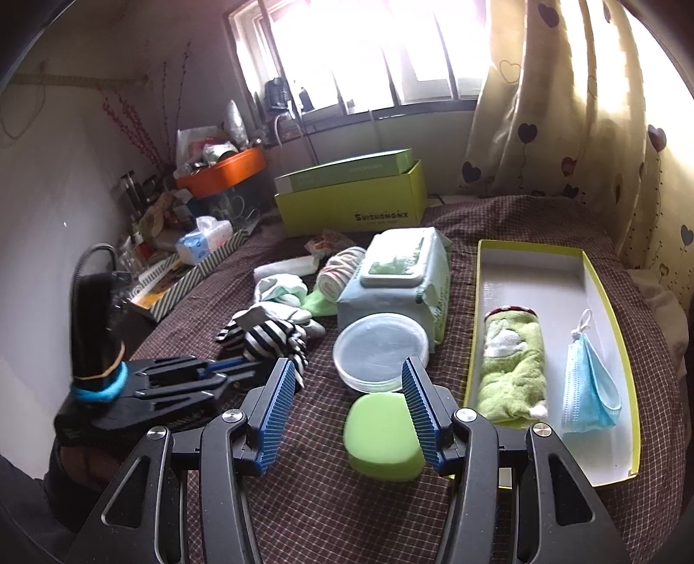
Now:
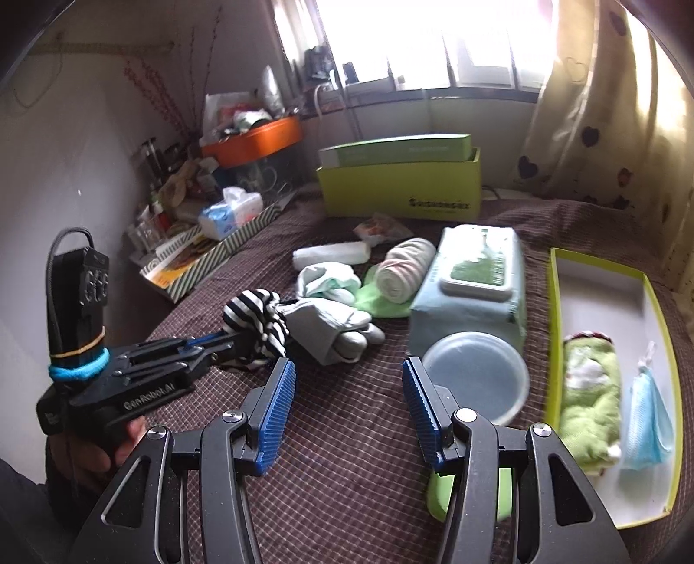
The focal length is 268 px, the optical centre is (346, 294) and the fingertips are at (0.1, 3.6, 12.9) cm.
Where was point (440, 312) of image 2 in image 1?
[360, 301]
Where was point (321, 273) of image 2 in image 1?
[273, 283]
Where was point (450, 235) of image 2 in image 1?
[376, 240]
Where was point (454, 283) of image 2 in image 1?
[371, 277]
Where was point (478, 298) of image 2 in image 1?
[391, 287]
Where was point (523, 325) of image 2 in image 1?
[435, 306]
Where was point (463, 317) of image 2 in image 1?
[377, 304]
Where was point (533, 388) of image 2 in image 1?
[456, 363]
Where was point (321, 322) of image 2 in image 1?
[268, 320]
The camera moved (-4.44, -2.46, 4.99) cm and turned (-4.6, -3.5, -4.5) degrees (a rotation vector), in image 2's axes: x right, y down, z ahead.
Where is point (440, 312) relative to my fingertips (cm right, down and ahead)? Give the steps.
Same point in image 1: (360, 301)
Lens distortion: too large to triangulate
Estimated depth ≈ 19.4 cm
Right of the camera ≈ 7.1 cm
Down from the camera ≈ 1.3 cm
From the fingertips = (right, down, depth) - fingertips = (7.1, 1.3, 19.4) - (0.1, 3.6, 12.9) = (7.0, -2.3, 6.5) cm
Between the fingers? no
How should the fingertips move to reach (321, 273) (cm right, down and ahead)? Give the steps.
Same point in image 1: (273, 283)
Lens distortion: too large to triangulate
Estimated depth ≈ 29.5 cm
Right of the camera = (x - centre x) * depth / focal length = (321 - 346) * 29.5 / 268 = -2.8 cm
Down from the camera = (y - centre y) * depth / focal length = (273 - 294) * 29.5 / 268 = -2.3 cm
From the fingertips = (right, down, depth) - fingertips = (-2.8, -2.3, 29.5) - (0.1, 3.6, 12.9) = (-2.9, -5.9, 16.6) cm
Between the fingers? no
